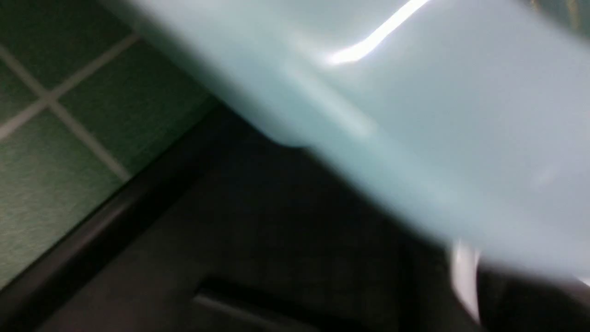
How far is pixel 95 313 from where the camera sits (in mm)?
105

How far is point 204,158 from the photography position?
122 mm

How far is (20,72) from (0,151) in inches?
0.89

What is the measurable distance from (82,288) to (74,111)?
0.152 feet

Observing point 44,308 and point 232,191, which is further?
point 232,191

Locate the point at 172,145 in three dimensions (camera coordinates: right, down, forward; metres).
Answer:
(-0.035, -0.007, 0.119)

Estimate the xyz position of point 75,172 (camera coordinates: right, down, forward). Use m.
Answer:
(-0.057, 0.000, 0.109)

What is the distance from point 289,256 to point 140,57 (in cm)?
7.2

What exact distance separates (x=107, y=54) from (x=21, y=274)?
0.062 m

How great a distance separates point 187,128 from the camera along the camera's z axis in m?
0.121

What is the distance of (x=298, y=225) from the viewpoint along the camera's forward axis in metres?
0.127

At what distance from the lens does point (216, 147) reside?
12.3 centimetres

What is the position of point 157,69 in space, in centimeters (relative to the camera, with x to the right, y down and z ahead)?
(-4.0, -2.9, 11.9)

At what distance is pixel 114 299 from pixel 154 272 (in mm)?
11

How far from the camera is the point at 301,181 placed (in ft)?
0.428

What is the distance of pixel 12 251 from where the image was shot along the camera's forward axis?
3.92 inches

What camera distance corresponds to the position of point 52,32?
11.6 cm

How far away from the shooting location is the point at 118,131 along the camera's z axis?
4.50 inches

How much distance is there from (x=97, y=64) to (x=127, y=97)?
1.2 cm
